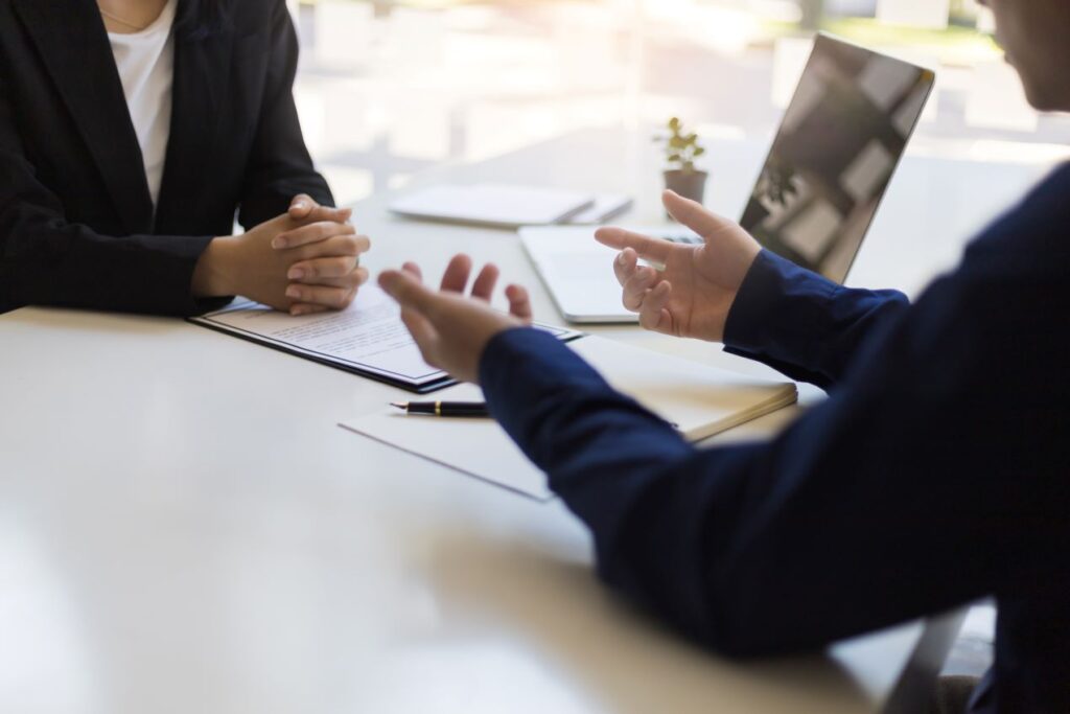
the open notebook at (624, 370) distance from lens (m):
1.52
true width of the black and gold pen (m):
0.01
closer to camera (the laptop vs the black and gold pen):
black and gold pen
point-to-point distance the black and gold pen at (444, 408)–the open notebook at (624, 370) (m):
0.18
